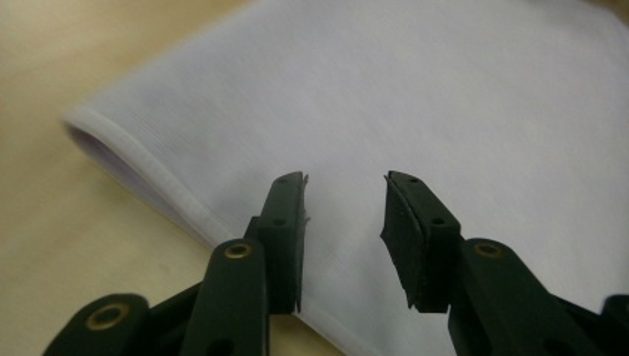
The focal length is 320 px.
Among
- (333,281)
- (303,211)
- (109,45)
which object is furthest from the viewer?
(109,45)

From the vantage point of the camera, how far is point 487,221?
0.172 m

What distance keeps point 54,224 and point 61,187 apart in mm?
15

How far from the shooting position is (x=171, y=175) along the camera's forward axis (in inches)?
4.36

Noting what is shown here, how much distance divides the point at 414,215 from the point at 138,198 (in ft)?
0.346

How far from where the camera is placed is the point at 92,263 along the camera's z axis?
11.3 cm

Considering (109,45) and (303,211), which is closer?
(303,211)

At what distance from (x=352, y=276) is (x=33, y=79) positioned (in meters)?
0.158

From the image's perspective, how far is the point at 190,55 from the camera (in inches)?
5.90

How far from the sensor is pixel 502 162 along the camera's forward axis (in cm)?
19.4

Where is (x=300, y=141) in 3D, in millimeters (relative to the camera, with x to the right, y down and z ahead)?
(-7, -18, 158)

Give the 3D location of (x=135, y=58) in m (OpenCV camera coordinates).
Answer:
(-0.087, -0.058, 0.156)

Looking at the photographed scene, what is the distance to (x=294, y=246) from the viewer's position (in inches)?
2.89

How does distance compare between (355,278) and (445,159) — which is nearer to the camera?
(355,278)

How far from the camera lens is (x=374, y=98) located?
18.6cm

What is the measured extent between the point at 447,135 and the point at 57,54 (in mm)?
203

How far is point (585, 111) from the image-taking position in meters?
0.241

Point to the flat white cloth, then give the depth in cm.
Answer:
(445,95), 20.4 cm
